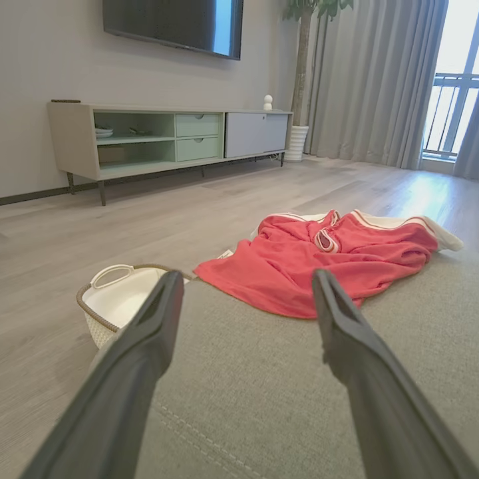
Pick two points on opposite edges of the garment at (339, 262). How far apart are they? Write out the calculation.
True span ~ 29.2 cm
Edges: (195, 272), (430, 257)
Span in the image = sqrt((430 - 195)**2 + (272 - 257)**2) = 235 px
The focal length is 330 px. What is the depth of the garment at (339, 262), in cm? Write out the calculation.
Distance = focal length * true span / span in the image = 330 * 29.2 / 235 = 41.0 cm
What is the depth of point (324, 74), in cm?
371.5
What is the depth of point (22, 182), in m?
1.728
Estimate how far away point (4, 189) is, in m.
1.674
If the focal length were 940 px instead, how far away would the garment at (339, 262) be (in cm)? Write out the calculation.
Distance = focal length * true span / span in the image = 940 * 29.2 / 235 = 116.8 cm
